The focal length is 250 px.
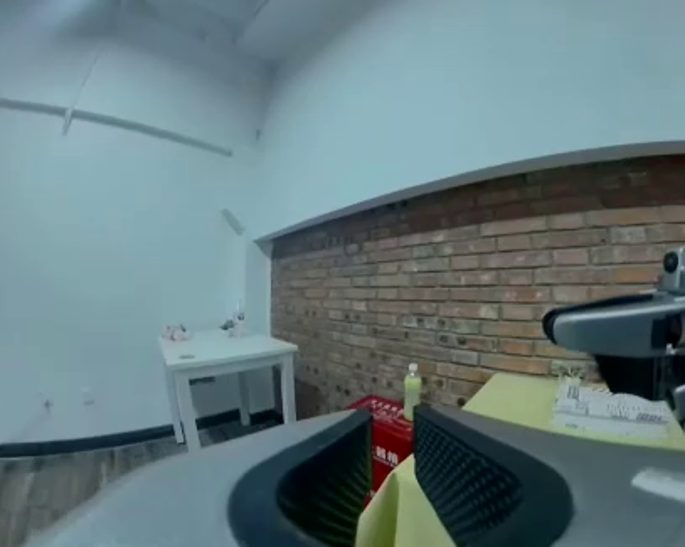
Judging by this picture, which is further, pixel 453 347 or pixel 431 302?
pixel 431 302

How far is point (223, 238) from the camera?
186.9cm

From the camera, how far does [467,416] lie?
0.077 m

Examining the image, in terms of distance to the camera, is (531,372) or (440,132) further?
(440,132)

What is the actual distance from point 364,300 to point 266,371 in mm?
1192

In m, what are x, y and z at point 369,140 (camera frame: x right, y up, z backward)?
(0.109, 0.606, -1.083)

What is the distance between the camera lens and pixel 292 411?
124.1 centimetres

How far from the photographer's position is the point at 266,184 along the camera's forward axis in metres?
1.815

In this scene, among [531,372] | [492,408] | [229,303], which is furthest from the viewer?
[229,303]

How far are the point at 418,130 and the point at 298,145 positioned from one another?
0.895 meters

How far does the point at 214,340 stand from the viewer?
1356 mm

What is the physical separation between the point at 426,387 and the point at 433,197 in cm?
79.7

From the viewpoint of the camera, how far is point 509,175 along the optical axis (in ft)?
2.481

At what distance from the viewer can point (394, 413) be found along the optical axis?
940mm

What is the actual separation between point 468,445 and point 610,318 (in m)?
0.125

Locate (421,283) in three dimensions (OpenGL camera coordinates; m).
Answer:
(0.324, -0.040, -1.005)

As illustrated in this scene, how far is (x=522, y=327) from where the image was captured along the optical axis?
69.8 cm

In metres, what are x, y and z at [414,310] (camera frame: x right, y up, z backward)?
(0.301, -0.155, -1.022)

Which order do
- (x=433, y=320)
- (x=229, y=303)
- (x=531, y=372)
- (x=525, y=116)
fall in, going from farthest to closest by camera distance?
(x=229, y=303) → (x=433, y=320) → (x=531, y=372) → (x=525, y=116)

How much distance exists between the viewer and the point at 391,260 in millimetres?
1133

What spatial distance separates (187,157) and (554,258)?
2257 mm
